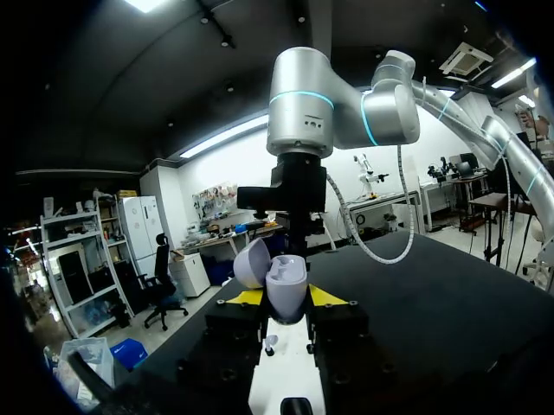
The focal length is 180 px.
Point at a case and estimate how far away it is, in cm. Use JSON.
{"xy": [286, 290], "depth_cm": 9.7}
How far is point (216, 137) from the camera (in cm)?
277.6
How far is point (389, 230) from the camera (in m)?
2.614
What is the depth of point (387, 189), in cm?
280.2
